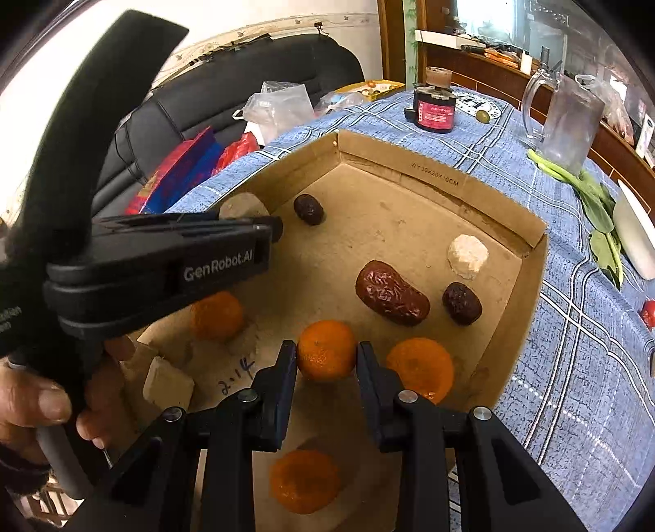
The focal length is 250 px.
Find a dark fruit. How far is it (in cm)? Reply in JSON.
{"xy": [308, 207], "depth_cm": 18.1}
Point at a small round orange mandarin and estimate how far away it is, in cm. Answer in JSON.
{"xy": [421, 362], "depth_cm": 10.8}
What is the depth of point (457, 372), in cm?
12.3
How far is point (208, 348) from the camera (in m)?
0.148
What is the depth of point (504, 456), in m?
0.044
